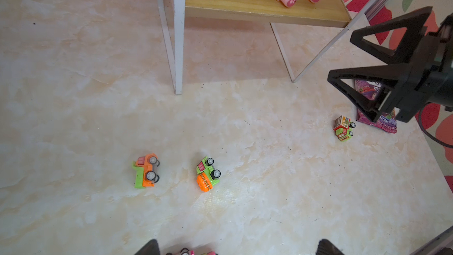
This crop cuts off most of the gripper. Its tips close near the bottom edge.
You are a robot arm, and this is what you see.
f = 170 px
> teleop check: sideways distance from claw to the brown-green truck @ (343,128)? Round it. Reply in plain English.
For the fingers to line up with the brown-green truck @ (343,128), the hand should shift 10 in right.
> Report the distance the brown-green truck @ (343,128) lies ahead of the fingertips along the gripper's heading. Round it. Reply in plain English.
The along-axis distance from the fingertips to the brown-green truck @ (343,128) works out to 13 in.
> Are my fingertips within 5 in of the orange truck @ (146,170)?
No
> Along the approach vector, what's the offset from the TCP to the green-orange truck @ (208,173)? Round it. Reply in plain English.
The along-axis distance from the fingertips to the green-orange truck @ (208,173) works out to 7 in.
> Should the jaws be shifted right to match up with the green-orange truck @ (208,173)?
No
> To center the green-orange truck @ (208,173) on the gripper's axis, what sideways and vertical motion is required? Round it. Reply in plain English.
To center the green-orange truck @ (208,173) on the tool axis, the gripper moves 2 in left and 3 in down.
